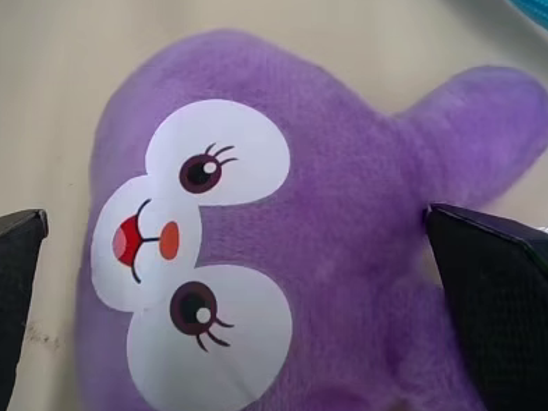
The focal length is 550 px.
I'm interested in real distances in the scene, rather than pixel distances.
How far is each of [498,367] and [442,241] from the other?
2.3 centimetres

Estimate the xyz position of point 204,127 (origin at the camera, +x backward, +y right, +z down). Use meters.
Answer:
(-0.101, -0.013, -0.015)

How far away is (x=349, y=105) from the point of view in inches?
4.33

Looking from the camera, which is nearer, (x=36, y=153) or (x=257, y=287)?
(x=257, y=287)

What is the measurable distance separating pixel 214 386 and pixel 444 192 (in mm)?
56

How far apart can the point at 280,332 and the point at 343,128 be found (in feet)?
0.136

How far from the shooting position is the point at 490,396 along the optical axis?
3.26 inches

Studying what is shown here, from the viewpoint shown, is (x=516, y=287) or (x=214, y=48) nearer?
(x=516, y=287)

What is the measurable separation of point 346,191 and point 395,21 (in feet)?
0.216

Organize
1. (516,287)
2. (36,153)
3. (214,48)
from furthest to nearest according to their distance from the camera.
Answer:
(36,153) > (214,48) > (516,287)

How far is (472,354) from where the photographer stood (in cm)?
8.7

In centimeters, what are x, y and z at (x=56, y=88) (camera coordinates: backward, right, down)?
(-16.5, -6.8, -3.7)

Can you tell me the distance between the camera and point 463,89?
0.118m

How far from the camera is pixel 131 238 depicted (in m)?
0.102

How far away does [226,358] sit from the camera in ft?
0.284

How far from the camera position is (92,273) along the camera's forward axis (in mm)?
105

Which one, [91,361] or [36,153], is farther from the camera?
[36,153]

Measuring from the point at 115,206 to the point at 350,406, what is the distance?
0.056 metres

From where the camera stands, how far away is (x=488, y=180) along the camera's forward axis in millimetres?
113

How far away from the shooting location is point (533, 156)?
118 millimetres

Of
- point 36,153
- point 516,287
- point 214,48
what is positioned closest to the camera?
point 516,287

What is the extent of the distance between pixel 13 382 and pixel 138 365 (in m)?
0.021

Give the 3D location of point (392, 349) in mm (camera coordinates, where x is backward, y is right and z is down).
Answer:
(-95, 19, 24)
